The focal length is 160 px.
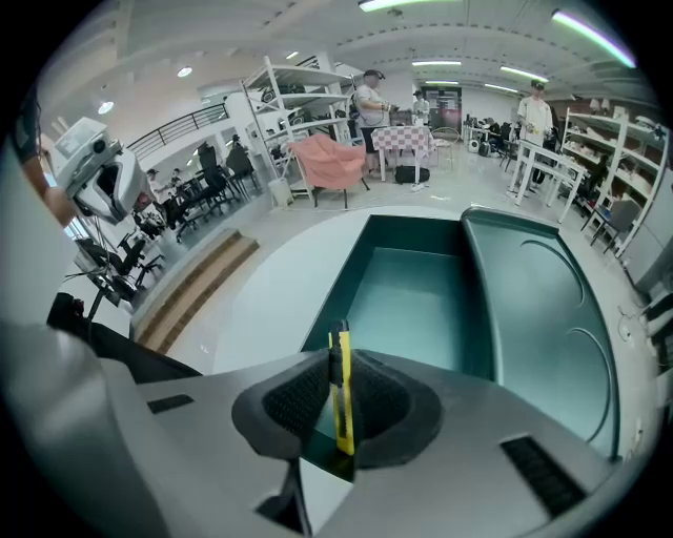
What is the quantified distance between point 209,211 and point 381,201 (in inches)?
114.30

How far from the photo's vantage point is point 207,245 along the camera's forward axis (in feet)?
5.707

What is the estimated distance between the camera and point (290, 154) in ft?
6.268

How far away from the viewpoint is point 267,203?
7.734 feet

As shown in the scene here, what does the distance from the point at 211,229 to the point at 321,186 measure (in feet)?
5.356

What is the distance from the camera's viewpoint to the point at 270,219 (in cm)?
226.7

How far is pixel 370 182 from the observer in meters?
2.414

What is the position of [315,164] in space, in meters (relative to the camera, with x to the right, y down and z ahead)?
(-0.275, -1.251, 1.606)

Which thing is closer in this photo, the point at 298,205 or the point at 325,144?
the point at 325,144

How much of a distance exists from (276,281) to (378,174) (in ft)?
10.064

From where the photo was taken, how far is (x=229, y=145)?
542.9 centimetres

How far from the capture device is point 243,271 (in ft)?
5.082

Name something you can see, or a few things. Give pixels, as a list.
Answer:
- knife [341, 368]

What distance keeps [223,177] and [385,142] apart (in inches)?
104.72

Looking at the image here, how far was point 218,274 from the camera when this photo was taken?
1433 millimetres

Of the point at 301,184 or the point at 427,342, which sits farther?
the point at 301,184

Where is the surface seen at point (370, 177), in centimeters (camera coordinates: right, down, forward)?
(55.7, -174.0, 258.9)

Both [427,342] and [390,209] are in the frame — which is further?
[390,209]
